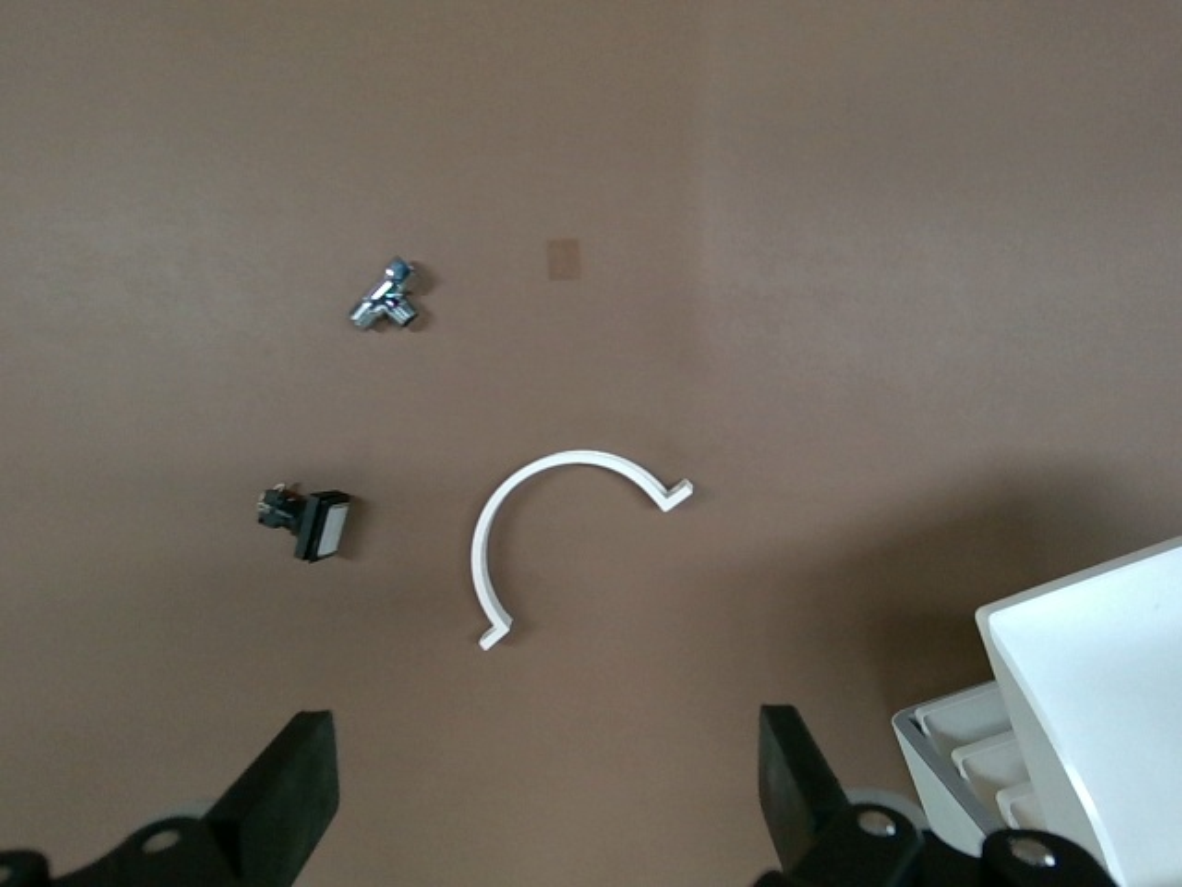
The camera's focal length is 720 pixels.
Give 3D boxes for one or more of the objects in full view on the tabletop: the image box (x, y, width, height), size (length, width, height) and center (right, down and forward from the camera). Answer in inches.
1. black electrical connector: [257, 484, 94, 78], [2.6, 2.0, 1.3], [-8.5, 2.3, 21.1] in
2. white curved plastic part: [471, 451, 222, 199], [7.7, 3.6, 0.8], [-1.1, 2.3, 21.1] in

